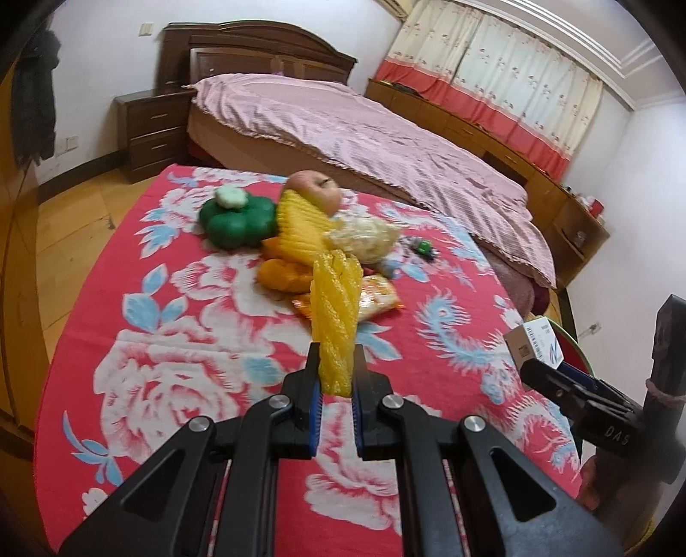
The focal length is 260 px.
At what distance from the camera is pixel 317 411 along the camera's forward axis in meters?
0.074

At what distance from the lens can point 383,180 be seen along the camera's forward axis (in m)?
0.783

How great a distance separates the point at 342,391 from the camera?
9.7cm

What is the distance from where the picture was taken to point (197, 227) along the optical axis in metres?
0.263

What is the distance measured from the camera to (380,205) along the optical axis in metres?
0.430

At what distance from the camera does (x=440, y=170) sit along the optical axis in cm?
102.4

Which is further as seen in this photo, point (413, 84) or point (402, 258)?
point (413, 84)

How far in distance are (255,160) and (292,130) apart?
0.722 feet

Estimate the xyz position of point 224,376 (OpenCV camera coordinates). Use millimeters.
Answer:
(-84, 68, 170)

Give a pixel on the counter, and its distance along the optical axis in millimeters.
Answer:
[179,343], 174 millimeters

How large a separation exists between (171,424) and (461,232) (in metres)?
0.529

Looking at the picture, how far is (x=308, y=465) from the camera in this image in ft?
0.477

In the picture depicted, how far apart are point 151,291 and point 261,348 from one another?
115 mm

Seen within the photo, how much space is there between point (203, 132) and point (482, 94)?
305.4cm

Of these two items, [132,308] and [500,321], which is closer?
[132,308]

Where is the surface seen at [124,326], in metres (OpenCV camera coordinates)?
(-0.176, 0.035, 0.161)

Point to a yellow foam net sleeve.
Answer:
(335,317)

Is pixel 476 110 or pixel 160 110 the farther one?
pixel 476 110

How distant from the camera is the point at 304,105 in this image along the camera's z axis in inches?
47.86
